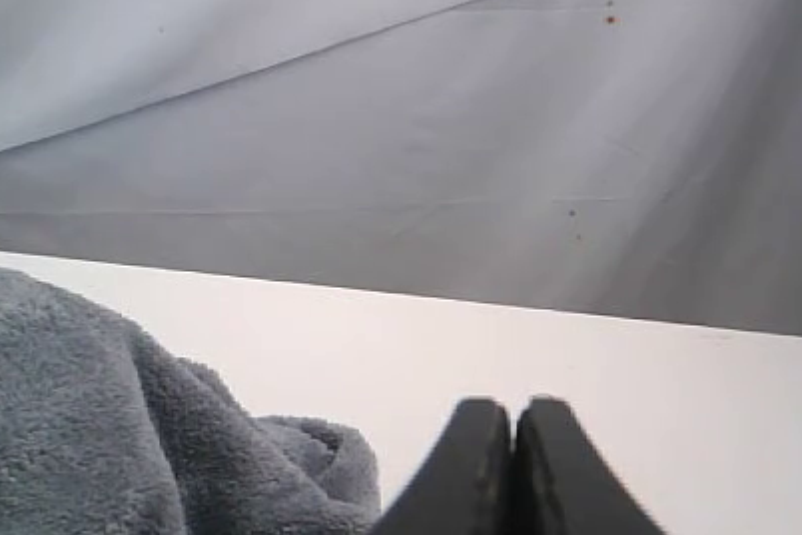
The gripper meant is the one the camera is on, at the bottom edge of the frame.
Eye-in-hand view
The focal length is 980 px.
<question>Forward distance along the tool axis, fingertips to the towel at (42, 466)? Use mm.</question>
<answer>183 mm ahead.</answer>
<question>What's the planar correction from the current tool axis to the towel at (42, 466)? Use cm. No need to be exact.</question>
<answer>Go 15 cm left and 11 cm down.</answer>
